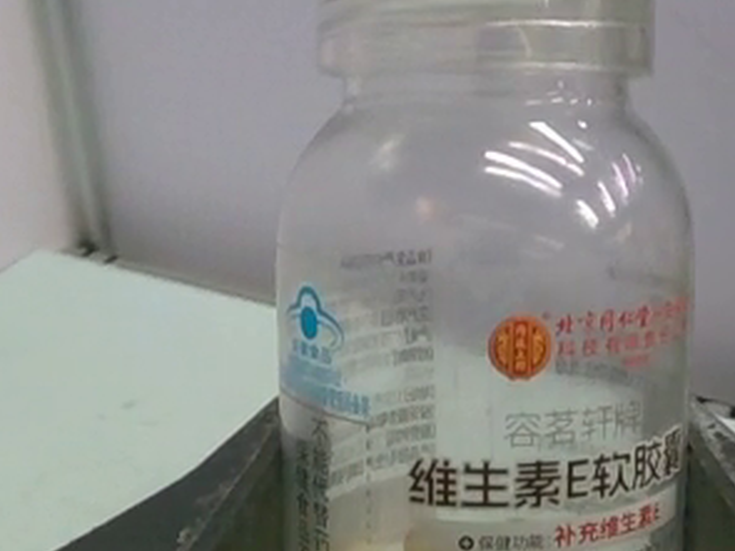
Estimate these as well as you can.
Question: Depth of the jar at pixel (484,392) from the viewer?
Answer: 10.6 cm

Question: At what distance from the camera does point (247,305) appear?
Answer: 92.7 cm

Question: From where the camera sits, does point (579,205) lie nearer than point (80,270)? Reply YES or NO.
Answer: YES

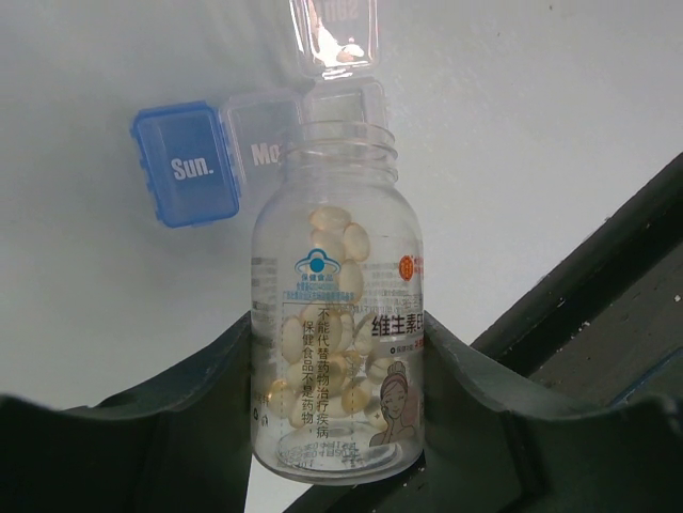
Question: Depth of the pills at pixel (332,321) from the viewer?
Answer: 10.5 cm

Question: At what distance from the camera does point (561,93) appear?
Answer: 18.4 cm

